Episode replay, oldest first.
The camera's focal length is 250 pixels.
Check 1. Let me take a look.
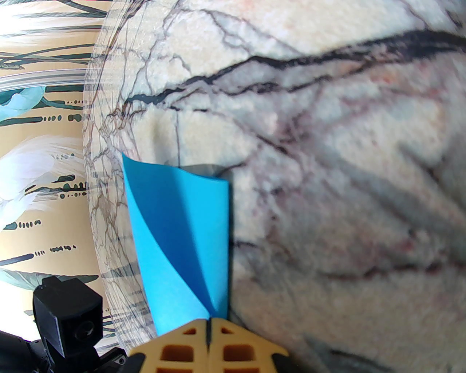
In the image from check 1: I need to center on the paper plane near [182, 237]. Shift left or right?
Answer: Left, judging by the image.
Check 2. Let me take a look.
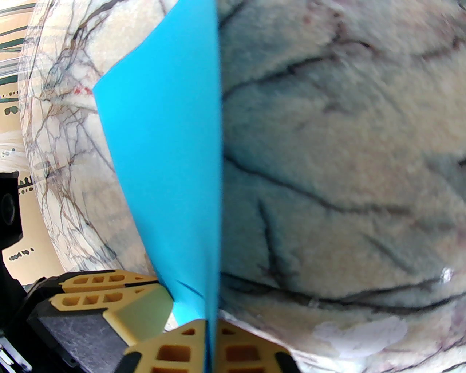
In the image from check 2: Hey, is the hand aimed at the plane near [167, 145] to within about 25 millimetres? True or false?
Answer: false
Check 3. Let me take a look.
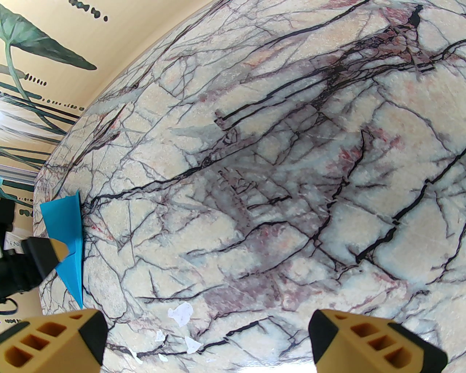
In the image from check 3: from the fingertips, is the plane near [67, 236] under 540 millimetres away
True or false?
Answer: true
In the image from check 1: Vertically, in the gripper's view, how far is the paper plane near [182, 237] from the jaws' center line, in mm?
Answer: Roughly 23 millimetres up.
